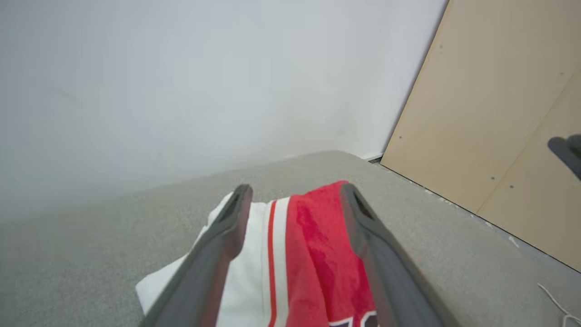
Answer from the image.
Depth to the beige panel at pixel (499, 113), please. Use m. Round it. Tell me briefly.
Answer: About 0.74 m from the camera.
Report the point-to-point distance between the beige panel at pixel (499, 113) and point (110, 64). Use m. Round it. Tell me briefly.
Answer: Somewhere around 1.11 m.
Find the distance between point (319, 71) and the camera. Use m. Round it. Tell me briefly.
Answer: Looks like 0.71 m.
